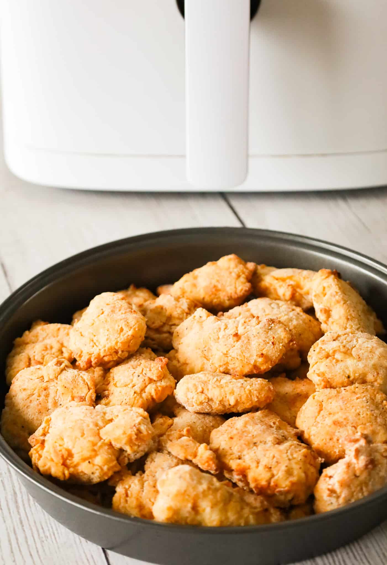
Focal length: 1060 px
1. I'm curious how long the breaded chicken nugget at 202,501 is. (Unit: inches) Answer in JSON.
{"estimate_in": 2.3}
